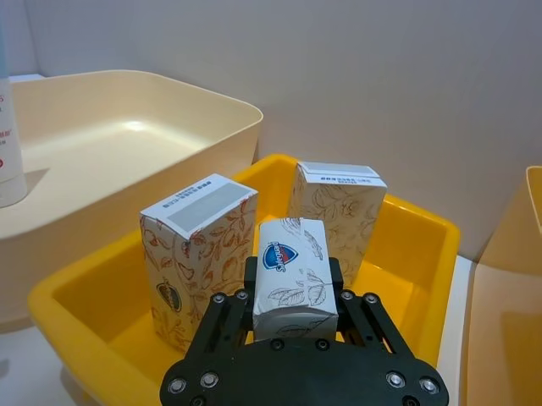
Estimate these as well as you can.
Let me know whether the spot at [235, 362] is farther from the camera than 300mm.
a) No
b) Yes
a
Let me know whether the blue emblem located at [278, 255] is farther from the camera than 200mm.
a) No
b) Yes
a
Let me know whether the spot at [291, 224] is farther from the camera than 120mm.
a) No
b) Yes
b
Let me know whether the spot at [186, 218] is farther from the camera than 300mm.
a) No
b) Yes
a
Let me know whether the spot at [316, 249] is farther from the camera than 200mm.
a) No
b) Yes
a
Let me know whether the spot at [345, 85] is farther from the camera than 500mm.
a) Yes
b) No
b
